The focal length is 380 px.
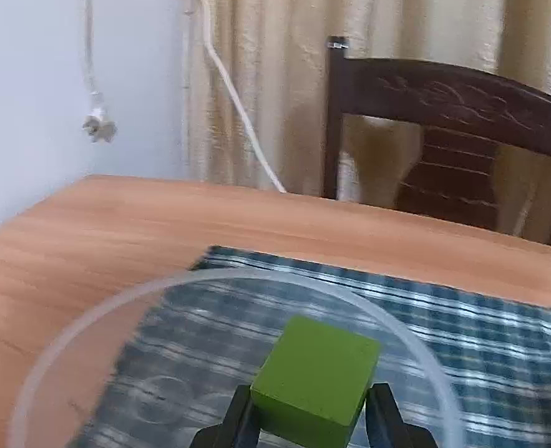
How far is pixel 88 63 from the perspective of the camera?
21.82 inches

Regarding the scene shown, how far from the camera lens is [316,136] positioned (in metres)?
0.740

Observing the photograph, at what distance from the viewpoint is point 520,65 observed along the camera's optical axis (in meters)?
0.530

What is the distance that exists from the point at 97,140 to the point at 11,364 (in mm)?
490

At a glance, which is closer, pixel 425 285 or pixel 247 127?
pixel 425 285

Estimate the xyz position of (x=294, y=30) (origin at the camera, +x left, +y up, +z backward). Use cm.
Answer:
(-2.7, 38.1, -68.5)

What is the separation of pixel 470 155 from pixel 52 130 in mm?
615

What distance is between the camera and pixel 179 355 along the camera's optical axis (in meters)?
0.228

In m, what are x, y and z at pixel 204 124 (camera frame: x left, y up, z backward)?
(0.143, 0.202, -0.748)

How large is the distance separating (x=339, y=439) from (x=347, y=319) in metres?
0.141

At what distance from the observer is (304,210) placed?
17.67 inches

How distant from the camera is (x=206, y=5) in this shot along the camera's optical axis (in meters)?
0.651

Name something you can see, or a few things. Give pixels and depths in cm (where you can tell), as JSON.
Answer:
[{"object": "green cube", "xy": [314, 387], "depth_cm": 9.9}, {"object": "clear plastic bowl", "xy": [63, 355]}]

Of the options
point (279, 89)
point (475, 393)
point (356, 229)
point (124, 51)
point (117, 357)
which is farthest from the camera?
point (279, 89)

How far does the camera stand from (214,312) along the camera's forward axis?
10.51 inches

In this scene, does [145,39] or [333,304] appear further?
[145,39]

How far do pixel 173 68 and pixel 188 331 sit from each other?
69.0 cm

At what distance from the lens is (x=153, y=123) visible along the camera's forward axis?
0.759 metres
